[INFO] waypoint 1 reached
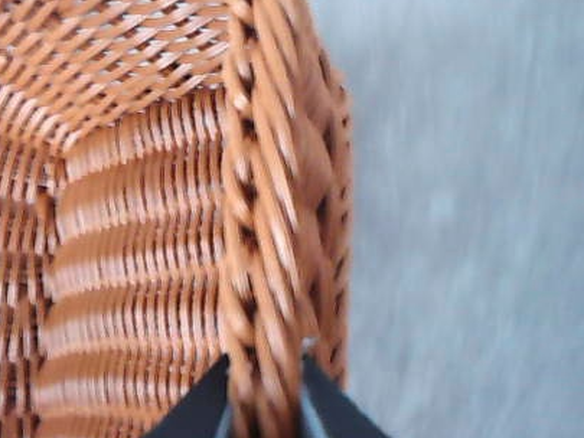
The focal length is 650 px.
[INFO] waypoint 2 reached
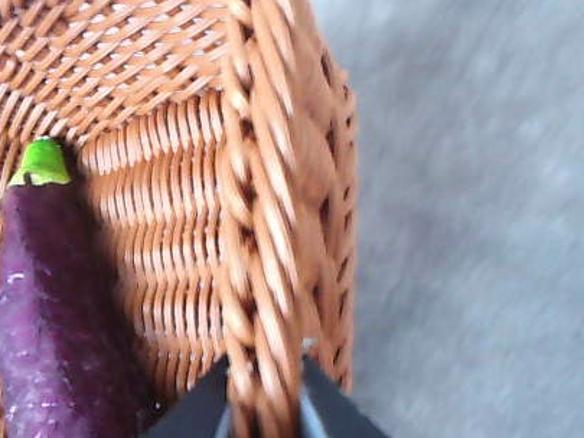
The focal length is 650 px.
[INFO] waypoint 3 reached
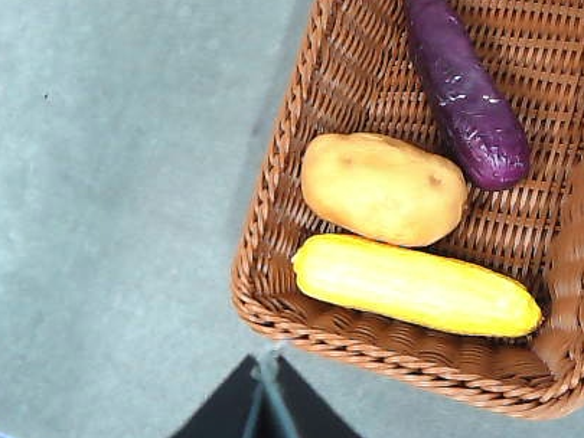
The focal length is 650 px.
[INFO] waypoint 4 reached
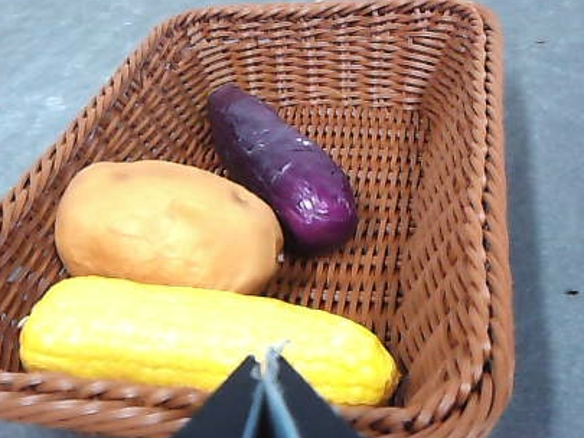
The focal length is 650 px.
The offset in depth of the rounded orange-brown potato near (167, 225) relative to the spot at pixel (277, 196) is -3.9 cm.
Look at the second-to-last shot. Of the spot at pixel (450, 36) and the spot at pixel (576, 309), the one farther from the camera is the spot at pixel (450, 36).
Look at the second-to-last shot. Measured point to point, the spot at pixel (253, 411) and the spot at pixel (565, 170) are 31.9 cm apart.
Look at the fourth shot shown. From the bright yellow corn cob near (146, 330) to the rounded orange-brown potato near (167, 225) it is 4.1 cm.
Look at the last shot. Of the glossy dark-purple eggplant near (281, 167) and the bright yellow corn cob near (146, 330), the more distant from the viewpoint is the glossy dark-purple eggplant.
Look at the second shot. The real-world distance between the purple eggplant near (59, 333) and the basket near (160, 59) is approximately 10.0 cm.
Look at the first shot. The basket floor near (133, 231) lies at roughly 24.6 cm from the camera.
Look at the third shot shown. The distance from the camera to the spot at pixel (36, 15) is 54.5 cm.
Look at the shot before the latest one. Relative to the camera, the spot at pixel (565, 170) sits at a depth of 37.2 cm.
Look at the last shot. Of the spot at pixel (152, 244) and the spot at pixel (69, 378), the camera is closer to the spot at pixel (69, 378).
